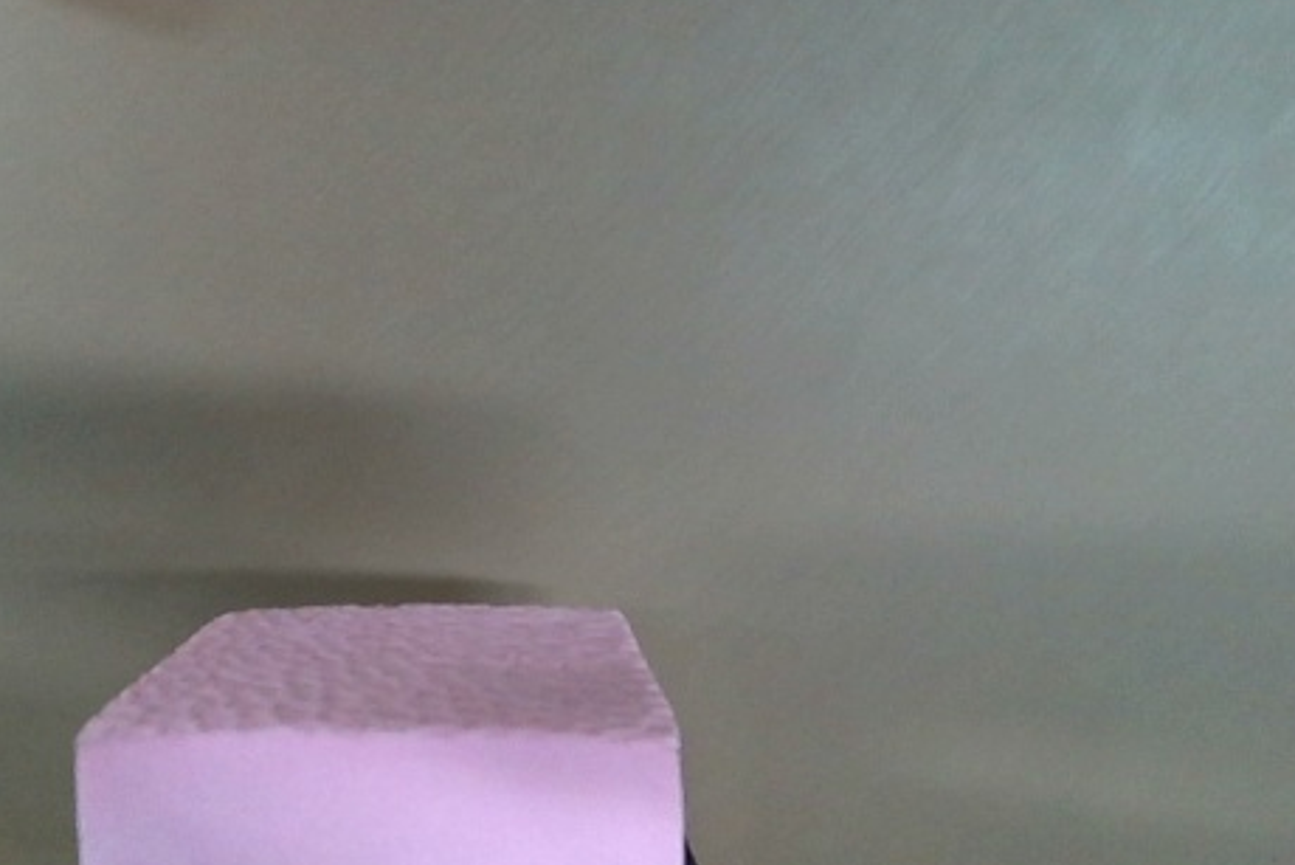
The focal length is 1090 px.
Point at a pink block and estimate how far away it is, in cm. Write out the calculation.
Pixel: (381, 835)
Endpoints: (83, 846), (682, 846)
Span in pixels = 682 − 83 = 599 px
True span ≈ 5.7 cm
Distance = focal length × true span ÷ span in pixels = 1090 × 5.7 ÷ 599 = 10.4 cm
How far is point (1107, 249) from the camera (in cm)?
18.6
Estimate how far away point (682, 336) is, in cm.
19.5
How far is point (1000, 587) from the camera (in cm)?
19.5
